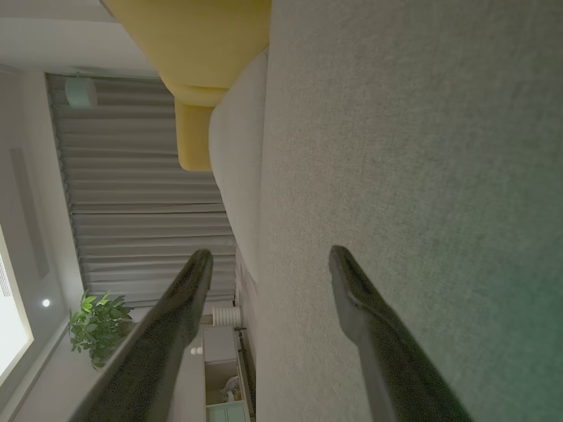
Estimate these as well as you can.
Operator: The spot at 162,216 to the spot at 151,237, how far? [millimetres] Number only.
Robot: 329
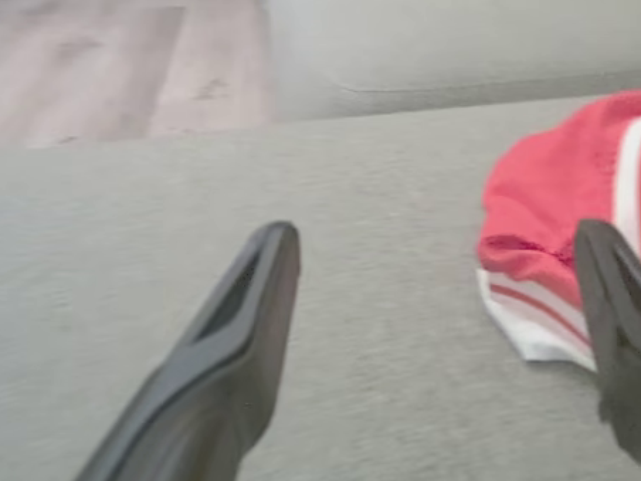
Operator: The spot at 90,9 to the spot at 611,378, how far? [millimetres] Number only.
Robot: 2535
